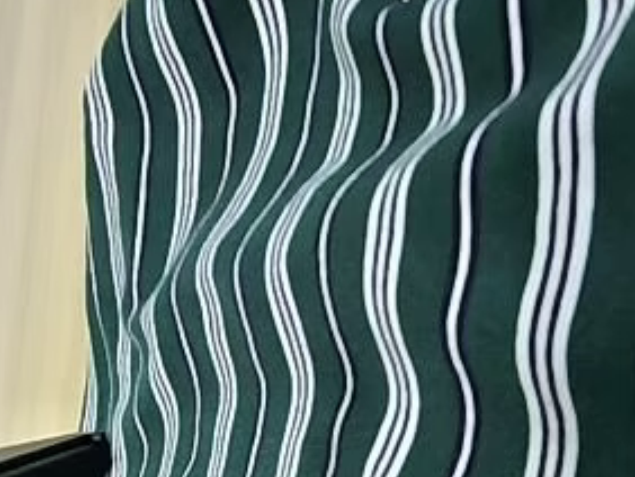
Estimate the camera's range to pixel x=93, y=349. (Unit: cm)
28.9 centimeters
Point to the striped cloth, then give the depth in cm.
x=496, y=255, 12.1 centimeters
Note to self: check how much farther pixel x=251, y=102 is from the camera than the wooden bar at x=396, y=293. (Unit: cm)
No wooden bar in this image
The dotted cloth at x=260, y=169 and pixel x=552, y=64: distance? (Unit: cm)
Not found
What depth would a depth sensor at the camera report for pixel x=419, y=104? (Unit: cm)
15.6 centimeters
